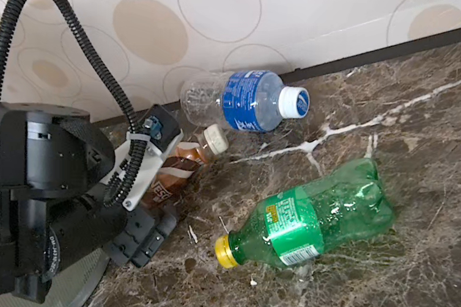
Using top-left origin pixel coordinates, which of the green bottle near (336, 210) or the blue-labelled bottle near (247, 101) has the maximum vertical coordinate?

the green bottle

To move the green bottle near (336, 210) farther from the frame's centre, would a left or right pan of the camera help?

left

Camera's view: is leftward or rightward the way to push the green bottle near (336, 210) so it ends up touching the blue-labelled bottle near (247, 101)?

leftward

